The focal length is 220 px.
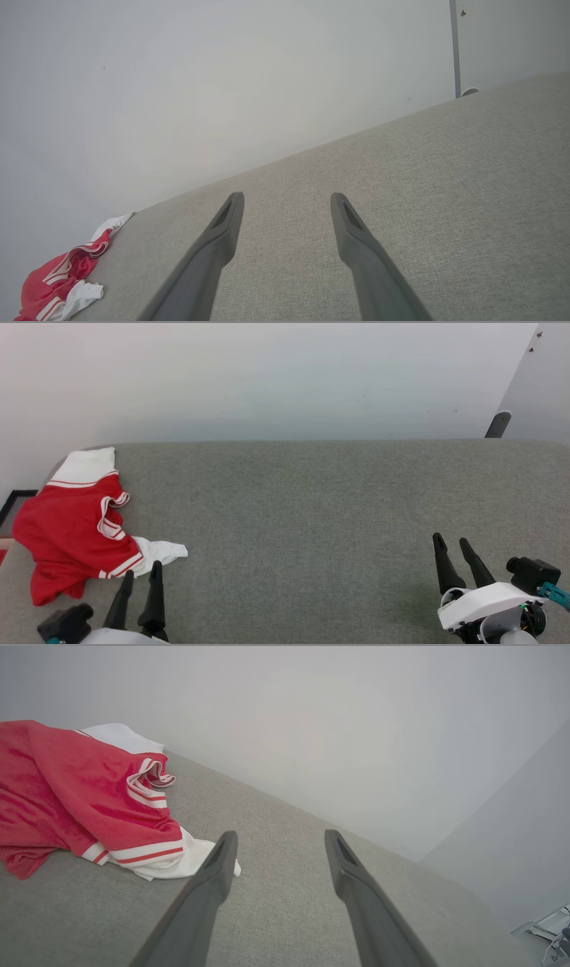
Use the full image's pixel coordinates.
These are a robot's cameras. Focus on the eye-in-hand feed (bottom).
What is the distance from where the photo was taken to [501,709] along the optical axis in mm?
546

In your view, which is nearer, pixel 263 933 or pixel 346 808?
pixel 263 933

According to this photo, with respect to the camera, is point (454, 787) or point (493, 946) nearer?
point (493, 946)

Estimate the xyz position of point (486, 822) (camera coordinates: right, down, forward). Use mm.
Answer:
(687, 81, 716)

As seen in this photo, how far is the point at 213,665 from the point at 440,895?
658 mm

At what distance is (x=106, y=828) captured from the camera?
17.4cm

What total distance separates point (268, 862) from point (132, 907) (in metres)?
0.145

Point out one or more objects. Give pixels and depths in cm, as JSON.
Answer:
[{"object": "garment", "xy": [80, 798], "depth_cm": 18.2}]

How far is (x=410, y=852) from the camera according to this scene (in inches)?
31.53

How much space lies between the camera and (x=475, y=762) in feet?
2.042

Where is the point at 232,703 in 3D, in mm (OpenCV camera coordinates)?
(-127, -236, 536)

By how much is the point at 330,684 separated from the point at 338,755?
0.601 feet

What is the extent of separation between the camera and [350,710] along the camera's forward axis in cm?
54.9

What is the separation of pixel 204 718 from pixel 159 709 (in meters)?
0.112

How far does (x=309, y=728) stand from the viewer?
571 mm

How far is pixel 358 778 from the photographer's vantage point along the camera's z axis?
64.6cm

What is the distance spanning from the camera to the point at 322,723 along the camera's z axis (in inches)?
22.21

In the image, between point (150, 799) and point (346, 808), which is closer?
point (150, 799)
